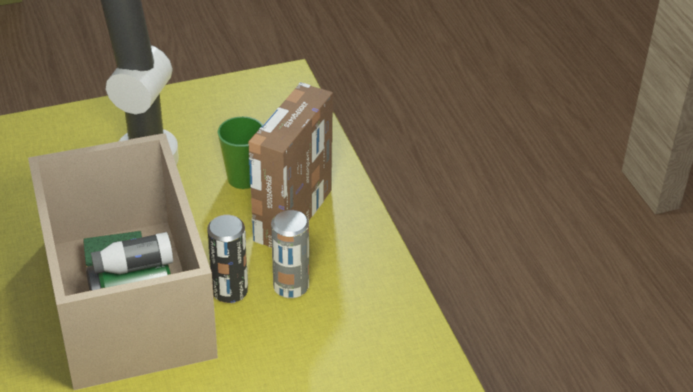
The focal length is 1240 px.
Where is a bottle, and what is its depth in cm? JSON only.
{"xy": [133, 255], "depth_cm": 171.0}
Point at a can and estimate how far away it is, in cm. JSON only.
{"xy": [290, 253], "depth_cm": 175.9}
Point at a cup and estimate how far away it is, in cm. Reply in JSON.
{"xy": [238, 149], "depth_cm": 193.1}
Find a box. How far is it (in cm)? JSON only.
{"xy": [292, 159], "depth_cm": 180.1}
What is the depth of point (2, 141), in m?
2.077
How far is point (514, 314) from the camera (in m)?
2.868
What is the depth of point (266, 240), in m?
1.898
